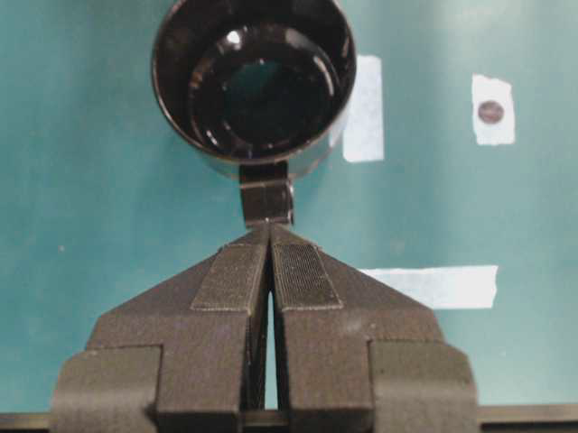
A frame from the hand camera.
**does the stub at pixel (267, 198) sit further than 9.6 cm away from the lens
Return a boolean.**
true

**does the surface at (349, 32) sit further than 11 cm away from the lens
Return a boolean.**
true

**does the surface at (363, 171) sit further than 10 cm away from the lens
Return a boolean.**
true

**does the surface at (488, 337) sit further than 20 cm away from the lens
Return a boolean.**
true

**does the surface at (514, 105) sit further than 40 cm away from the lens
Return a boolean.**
false

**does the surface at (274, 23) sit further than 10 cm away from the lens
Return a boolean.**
true

